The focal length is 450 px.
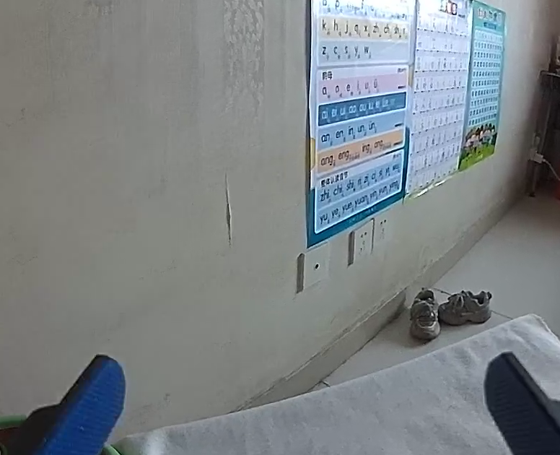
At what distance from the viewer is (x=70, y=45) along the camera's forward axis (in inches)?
17.89

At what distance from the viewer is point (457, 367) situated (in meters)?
0.492

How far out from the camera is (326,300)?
1.028 meters

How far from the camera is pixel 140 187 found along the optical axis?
1.937 feet

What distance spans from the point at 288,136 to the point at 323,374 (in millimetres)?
638

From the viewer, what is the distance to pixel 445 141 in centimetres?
128.0

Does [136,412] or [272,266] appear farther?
[272,266]

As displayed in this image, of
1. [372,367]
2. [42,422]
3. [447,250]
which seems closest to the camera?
[42,422]

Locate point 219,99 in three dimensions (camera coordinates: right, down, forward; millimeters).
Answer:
(-93, -191, 642)

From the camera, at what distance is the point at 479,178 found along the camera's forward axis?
161.3cm

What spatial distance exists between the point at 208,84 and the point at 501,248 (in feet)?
5.102

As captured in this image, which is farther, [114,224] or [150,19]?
[114,224]

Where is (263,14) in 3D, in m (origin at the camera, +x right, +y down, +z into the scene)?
(-0.031, -0.338, 0.651)

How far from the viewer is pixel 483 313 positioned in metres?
1.243

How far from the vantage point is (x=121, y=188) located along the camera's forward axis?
568 millimetres

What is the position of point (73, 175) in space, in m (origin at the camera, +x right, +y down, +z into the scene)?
(-0.259, -0.066, 0.511)

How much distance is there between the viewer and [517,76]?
1.726m

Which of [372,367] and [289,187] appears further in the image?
[372,367]

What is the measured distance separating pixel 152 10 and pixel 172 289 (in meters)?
0.415

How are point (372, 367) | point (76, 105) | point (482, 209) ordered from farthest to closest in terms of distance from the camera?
point (482, 209), point (372, 367), point (76, 105)

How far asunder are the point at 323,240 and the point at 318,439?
57.1 centimetres

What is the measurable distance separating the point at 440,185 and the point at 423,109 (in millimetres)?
309

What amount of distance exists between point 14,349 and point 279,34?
2.052 feet
